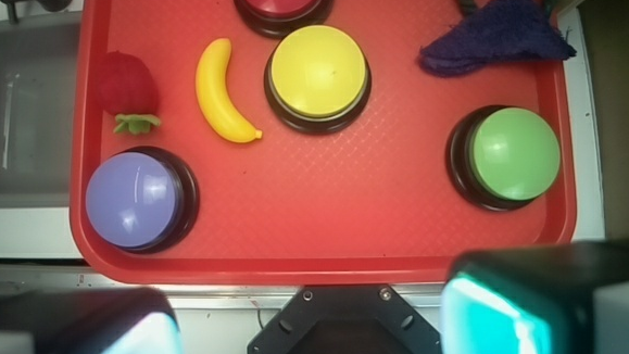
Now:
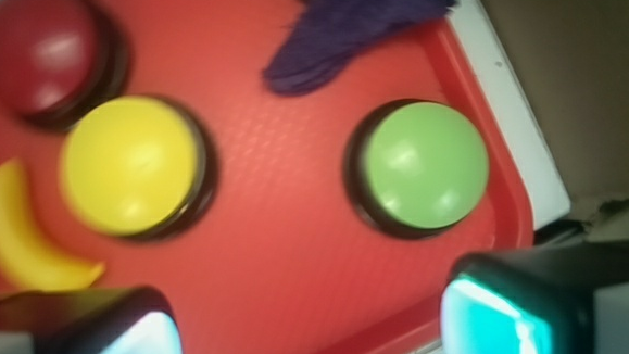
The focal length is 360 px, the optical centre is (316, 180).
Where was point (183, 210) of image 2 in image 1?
[334, 117]
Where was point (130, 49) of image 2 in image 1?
[334, 0]
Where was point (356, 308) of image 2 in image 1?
[420, 240]
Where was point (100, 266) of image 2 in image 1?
[259, 133]
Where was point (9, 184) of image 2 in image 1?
[222, 54]
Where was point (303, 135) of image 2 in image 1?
[430, 104]
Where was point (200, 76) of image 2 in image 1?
[374, 37]
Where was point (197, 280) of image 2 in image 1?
[319, 172]
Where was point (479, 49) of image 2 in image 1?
[576, 97]
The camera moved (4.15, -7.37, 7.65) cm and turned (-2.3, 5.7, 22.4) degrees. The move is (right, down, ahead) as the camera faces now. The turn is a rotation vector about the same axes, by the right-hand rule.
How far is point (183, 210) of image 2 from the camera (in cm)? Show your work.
Same point in image 1: (334, 117)
Lens distortion: small
Corrected for the turn = (334, 117) rotated by (2.3, -5.7, -22.4) degrees = (271, 107)
Shift in y = 107 - 210 = -103 px
Pixels from centre = 107 - 180 = -73 px
Depth = (focal length × move down - pixels from centre × move ahead) / shift = (360 × (-7.37) - (-73) × 7.65) / (-103) = (-2653.2 - (-558.45)) / (-103) = -2094.75 / (-103) = 20.3 cm
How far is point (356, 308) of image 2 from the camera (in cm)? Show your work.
Same point in image 1: (420, 240)
Lens distortion: small
Corrected for the turn = (420, 240) rotated by (2.3, -5.7, -22.4) degrees = (394, 188)
Shift in y = 188 - 308 = -120 px
Pixels from centre = 188 - 180 = 8 px
Depth = (focal length × move down - pixels from centre × move ahead) / shift = (360 × (-7.37) - 8 × 7.65) / (-120) = (-2653.2 - 61.2) / (-120) = -2714.4 / (-120) = 22.6 cm
